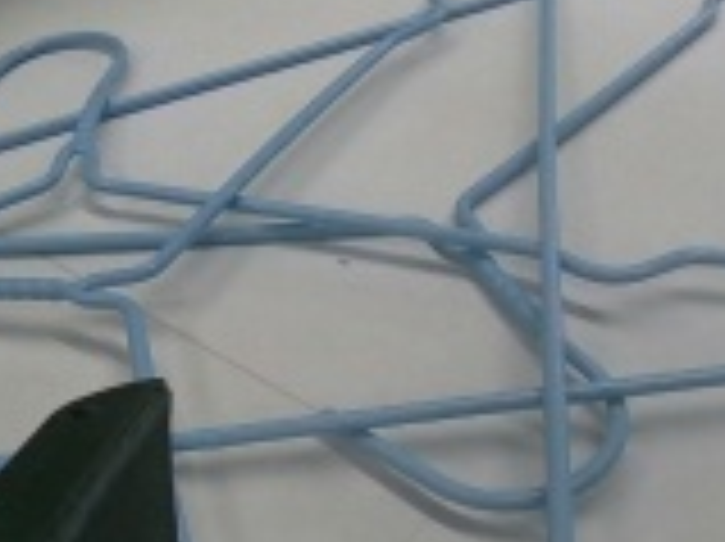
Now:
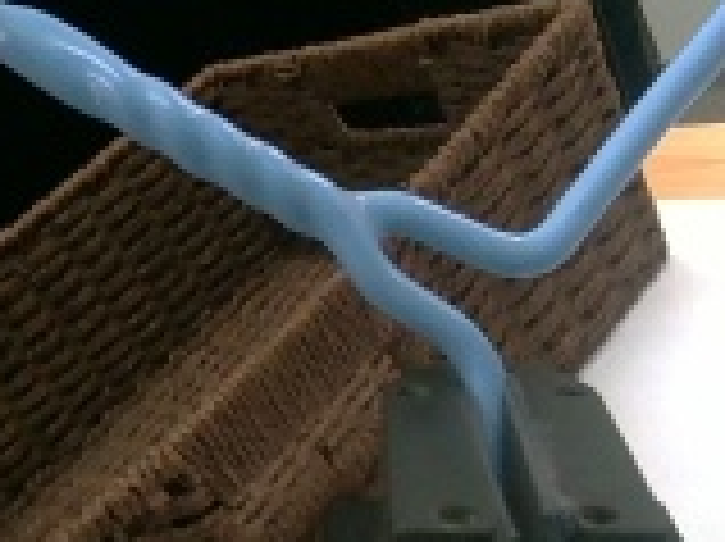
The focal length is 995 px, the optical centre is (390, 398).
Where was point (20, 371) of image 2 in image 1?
out of view
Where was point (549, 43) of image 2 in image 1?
out of view
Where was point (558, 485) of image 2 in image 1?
on the gripper
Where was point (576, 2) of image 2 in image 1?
out of view
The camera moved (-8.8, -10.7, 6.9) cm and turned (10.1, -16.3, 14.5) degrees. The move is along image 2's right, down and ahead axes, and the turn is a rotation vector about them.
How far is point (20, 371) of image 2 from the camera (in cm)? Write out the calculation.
In image 1: out of view, so can't triangulate
Depth by eye ≈ 50.6 cm
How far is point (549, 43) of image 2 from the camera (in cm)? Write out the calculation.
In image 1: out of view, so can't triangulate
Depth by eye ≈ 35.2 cm
